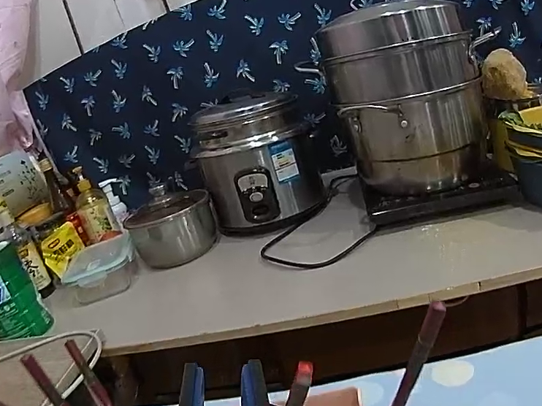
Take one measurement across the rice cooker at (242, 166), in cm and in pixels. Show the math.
Real span ≈ 22.9 cm
Edge pixels: (204, 182), (311, 140)
Span in the image = √((311 − 204)² + (182 − 140)²) = 115 px
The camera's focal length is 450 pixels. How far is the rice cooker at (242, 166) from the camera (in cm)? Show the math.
Distance = focal length × real span ÷ span in the image = 450 × 22.9 ÷ 115 = 89.6 cm
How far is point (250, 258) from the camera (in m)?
0.827
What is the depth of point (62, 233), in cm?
100.8
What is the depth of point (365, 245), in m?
0.719
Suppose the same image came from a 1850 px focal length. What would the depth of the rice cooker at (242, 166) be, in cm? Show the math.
Distance = focal length × real span ÷ span in the image = 1850 × 22.9 ÷ 115 = 368.4 cm
